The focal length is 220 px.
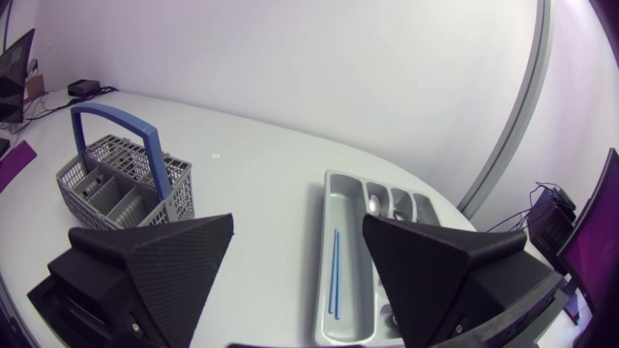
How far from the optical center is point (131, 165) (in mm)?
264

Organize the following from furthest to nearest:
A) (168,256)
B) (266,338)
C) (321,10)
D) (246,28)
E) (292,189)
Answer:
(246,28) > (321,10) > (292,189) > (266,338) > (168,256)

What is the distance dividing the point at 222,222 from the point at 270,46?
67.6 cm

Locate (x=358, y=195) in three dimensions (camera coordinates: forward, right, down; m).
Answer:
(0.468, 0.126, 0.072)

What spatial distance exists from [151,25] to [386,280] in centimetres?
101.4

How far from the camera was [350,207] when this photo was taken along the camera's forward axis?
1.576 ft

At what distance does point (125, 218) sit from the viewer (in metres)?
0.214

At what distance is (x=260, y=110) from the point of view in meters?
0.751

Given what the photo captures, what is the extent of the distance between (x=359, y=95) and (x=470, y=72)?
0.434m

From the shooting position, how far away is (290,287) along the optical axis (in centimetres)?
29.6

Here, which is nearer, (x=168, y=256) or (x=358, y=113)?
(x=168, y=256)

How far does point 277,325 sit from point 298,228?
0.191 meters

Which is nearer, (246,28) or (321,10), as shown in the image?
(321,10)

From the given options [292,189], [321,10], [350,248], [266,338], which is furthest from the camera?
[321,10]

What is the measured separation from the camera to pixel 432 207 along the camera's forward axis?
0.458 metres

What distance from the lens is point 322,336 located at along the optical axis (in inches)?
8.28

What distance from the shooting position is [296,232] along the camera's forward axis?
394 millimetres

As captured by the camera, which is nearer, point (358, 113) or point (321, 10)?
point (321, 10)

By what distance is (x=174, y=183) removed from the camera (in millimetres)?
258

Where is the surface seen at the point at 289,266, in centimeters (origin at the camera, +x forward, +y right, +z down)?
(32.9, -1.8, 16.8)

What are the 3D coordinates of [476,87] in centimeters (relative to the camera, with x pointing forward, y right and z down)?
(57.2, 63.5, -27.4)

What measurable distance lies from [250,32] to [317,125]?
0.392 meters

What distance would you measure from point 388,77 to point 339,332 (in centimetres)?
68.3
